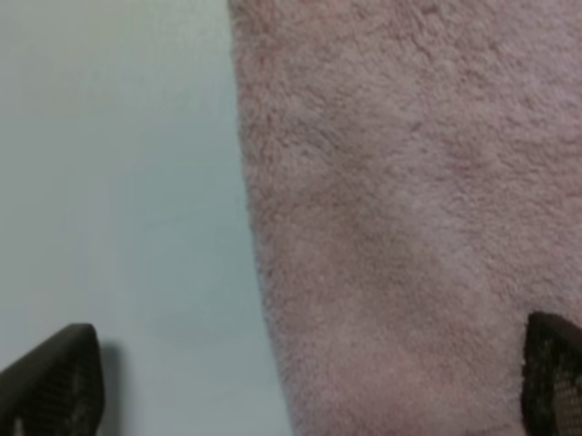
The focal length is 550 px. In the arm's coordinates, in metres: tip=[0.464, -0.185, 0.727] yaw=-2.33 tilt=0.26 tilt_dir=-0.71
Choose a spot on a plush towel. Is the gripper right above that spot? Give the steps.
Plush towel: at (411, 127)
Where the gripper would land: (309, 361)
Offset right in the picture ≈ 0.020 m
Offset up in the picture ≈ 0.050 m
Picture right, in the arm's axes = (cos(yaw), sin(yaw)) = (cos(-2.33), sin(-2.33)) = (-0.688, -0.725)
Picture up, in the arm's axes = (-sin(yaw), cos(yaw)) = (0.725, -0.688)
Move = offset right · picture right + offset up · picture up = 0.020 · (-0.688, -0.725) + 0.050 · (0.725, -0.688) = (0.022, -0.049) m
Goal = tip + move = (0.464, -0.185) + (0.022, -0.049) = (0.486, -0.234) m
Distance to move = √(0.022² + (-0.049)²) = 0.054 m
Lined up (within 0.02 m)? 0.054 ≥ 0.02, so no
